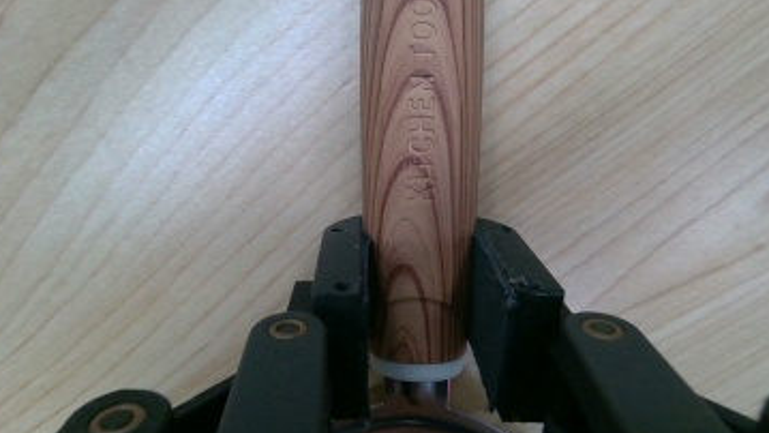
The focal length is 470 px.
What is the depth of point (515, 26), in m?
0.098
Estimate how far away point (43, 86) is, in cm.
10.3
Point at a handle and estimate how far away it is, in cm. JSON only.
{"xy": [423, 37], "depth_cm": 7.5}
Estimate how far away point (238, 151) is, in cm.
10.5
